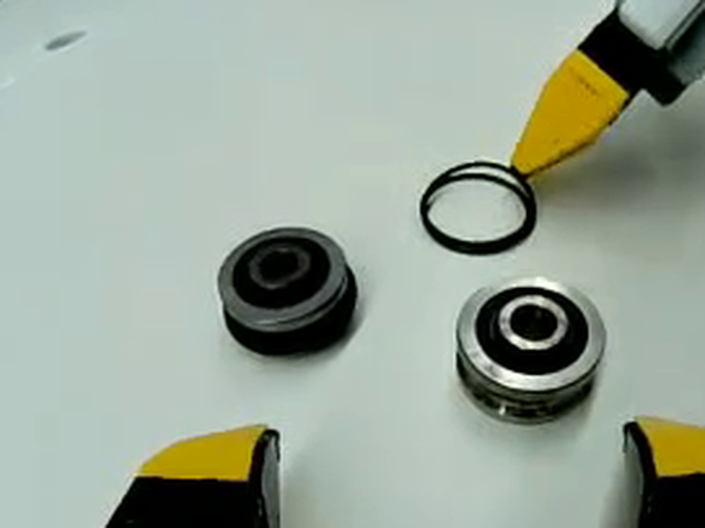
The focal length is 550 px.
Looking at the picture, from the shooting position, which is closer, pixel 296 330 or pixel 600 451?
pixel 600 451

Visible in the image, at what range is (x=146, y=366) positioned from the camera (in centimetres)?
17.1

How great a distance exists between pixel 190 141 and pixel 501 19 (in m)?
0.233

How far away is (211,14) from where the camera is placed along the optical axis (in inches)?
16.19

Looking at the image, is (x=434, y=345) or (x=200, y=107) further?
(x=200, y=107)

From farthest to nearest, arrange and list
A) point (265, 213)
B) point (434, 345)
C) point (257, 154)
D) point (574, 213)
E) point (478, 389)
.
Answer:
point (257, 154) → point (265, 213) → point (574, 213) → point (434, 345) → point (478, 389)

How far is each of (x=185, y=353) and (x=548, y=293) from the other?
115 mm

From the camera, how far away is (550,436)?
0.138 meters

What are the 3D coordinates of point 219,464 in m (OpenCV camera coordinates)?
(-0.026, 0.039, 0.098)

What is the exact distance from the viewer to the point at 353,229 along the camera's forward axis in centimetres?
20.7

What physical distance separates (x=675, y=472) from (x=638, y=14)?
14.7 cm

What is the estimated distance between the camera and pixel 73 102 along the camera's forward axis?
32.1cm

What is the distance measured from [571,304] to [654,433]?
5.5cm

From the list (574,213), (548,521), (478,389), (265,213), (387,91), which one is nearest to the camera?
(548,521)

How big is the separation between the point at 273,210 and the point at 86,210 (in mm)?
93

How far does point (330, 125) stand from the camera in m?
0.263

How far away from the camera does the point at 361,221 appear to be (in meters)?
0.210

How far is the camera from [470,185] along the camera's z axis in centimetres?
21.9

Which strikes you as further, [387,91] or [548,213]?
[387,91]

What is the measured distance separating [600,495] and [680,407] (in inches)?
1.49

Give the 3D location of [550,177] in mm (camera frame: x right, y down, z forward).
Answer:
(83, -35, 217)

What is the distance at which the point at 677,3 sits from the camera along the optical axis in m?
0.143

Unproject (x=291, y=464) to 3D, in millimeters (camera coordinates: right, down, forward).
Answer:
(-18, 55, 143)
